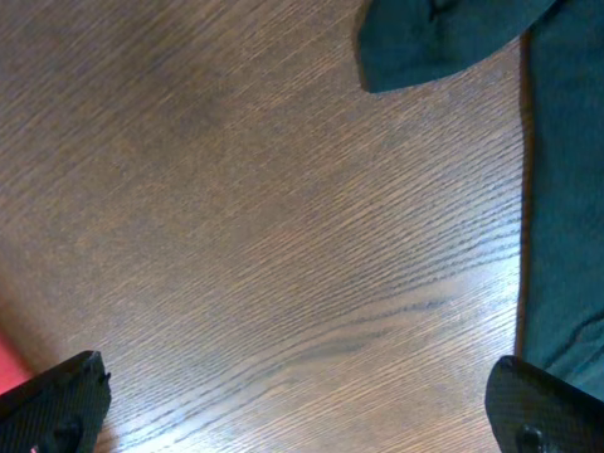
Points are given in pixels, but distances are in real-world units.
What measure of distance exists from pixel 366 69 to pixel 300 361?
0.162 m

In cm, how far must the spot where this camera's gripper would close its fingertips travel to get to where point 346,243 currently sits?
12.7

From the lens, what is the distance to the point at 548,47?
0.183 meters

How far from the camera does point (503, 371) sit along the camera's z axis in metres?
0.090

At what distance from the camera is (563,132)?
0.192 meters

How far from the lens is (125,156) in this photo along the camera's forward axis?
0.699 ft

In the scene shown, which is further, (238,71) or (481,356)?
(481,356)

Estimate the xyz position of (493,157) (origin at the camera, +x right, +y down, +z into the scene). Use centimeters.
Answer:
(9.4, -3.3, 19.9)

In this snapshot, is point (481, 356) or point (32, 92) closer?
point (32, 92)

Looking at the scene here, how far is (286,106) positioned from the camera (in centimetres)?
20.0

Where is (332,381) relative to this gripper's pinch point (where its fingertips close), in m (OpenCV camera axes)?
(0.019, 0.057, 0.145)

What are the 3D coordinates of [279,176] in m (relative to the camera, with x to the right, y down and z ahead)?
(-0.011, -0.026, 0.210)

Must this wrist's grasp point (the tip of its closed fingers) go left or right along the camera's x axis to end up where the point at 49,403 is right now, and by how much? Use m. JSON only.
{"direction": "left", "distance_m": 0.044}

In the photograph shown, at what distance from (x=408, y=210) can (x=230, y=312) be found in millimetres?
113

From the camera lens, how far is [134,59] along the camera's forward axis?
0.654 feet

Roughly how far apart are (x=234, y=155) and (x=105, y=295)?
0.376 feet

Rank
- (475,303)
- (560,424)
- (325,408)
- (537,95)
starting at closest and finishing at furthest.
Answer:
(560,424) → (537,95) → (475,303) → (325,408)

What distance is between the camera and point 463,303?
221 millimetres

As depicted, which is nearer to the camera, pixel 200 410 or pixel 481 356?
pixel 481 356

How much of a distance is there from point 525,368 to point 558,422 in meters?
0.013

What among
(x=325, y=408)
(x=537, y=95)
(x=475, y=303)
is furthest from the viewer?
(x=325, y=408)

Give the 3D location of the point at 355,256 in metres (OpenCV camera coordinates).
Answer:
(0.028, 0.016, 0.218)

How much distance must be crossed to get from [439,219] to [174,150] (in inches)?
5.56

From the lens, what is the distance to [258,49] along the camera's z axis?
0.194 meters

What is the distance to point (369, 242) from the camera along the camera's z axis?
0.216 meters

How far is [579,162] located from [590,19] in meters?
0.063

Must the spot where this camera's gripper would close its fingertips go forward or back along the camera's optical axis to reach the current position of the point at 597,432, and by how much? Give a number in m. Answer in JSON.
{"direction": "back", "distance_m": 0.032}
